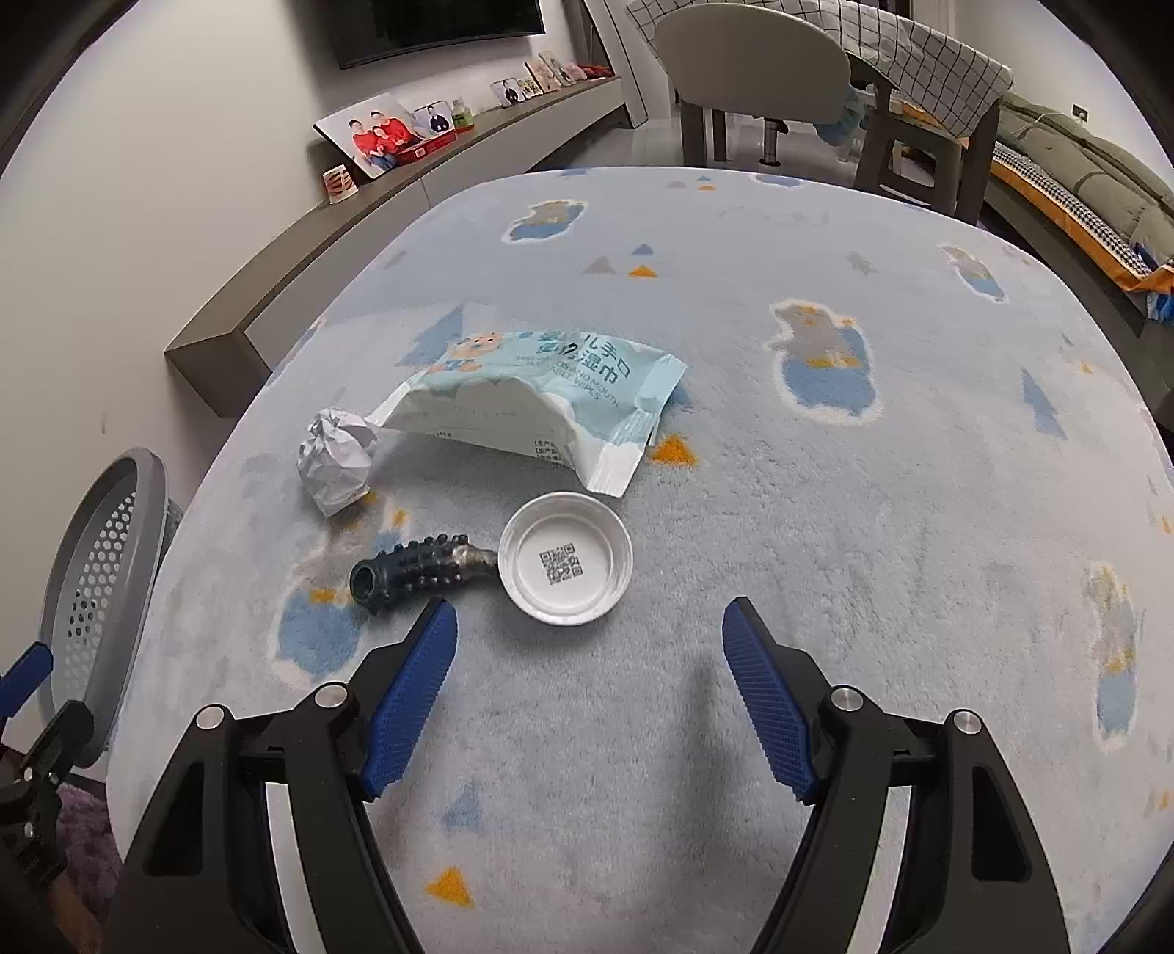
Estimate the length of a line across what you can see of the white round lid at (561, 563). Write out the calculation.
True size ≈ 4.1 cm
Endpoints: (531, 615), (599, 501)
Size in the image = √((599 - 531)² + (615 - 501)²) = 133 px
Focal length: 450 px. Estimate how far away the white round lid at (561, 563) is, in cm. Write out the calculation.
Depth = focal length · true size / size in the image = 450 · 4.1 / 133 = 13.9 cm
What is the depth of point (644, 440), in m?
0.15
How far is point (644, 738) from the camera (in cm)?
11.7
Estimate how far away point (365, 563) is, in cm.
14.3
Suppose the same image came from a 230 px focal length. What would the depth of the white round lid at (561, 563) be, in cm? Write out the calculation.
Depth = focal length · true size / size in the image = 230 · 4.1 / 133 = 7.1 cm
